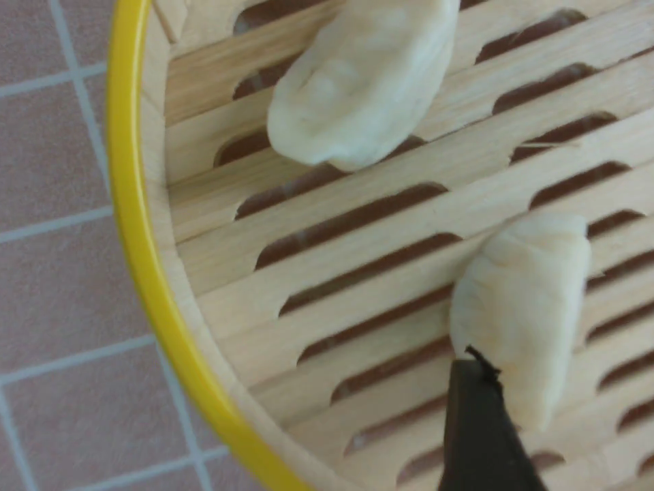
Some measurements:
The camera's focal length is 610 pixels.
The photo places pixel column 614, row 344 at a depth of 173 millimetres.
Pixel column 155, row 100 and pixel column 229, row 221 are 35 millimetres apart.
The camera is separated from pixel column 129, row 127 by 126 millimetres.
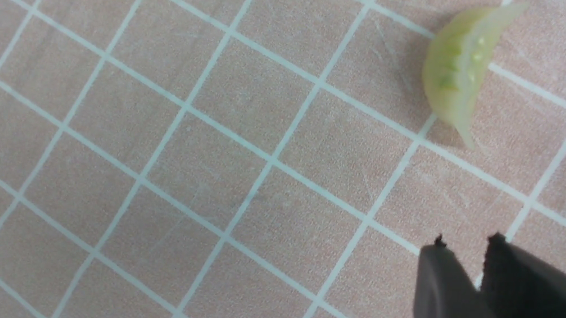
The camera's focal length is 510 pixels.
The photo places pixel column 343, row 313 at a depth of 215 millimetres.
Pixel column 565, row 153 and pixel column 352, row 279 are 98 millimetres apart.
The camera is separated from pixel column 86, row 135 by 244 millimetres.
